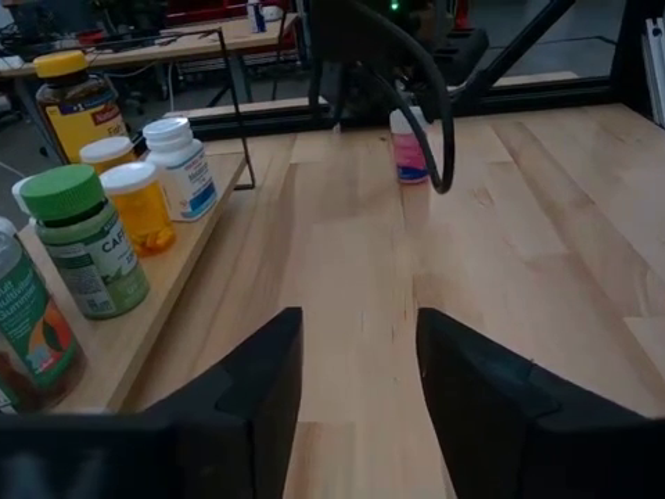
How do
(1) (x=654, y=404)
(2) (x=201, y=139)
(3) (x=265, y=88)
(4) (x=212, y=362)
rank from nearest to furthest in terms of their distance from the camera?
(1) (x=654, y=404) → (4) (x=212, y=362) → (2) (x=201, y=139) → (3) (x=265, y=88)

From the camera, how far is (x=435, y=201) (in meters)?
0.47

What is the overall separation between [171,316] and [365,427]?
0.19 m

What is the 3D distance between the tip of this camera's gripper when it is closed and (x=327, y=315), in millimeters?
239

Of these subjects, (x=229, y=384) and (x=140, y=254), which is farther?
(x=140, y=254)

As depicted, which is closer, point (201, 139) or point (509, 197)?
point (509, 197)

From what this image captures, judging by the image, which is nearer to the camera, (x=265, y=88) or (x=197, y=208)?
(x=197, y=208)

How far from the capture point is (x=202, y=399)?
62 millimetres

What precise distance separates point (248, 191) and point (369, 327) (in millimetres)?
275

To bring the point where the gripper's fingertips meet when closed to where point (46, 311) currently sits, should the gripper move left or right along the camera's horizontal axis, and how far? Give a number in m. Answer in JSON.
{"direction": "left", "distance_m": 0.160}

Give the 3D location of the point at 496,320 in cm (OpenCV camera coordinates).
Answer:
(11.7, 5.1, 32.3)

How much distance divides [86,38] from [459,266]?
2.88m

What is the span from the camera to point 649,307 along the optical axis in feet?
1.04

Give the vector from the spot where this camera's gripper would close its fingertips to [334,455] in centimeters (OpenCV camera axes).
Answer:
(-0.8, 9.5, 14.0)

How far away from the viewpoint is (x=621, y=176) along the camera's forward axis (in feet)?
1.56

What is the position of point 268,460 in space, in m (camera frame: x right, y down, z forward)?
(-0.010, 0.033, 0.068)

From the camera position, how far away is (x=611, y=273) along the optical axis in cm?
35.0

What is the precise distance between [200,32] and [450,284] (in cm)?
233.8

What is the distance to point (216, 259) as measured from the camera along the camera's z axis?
0.42 metres

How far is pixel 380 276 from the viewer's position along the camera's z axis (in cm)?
37.9

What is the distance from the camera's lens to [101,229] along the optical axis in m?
0.28

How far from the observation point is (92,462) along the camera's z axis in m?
0.03

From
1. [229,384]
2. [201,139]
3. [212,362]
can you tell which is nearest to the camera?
[229,384]

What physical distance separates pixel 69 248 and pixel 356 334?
0.643 feet

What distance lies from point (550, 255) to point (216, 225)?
1.062 ft

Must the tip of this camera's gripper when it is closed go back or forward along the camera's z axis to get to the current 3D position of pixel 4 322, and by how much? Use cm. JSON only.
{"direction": "forward", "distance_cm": 10.1}

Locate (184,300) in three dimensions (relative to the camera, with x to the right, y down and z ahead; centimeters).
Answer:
(-12.5, 4.3, 37.8)
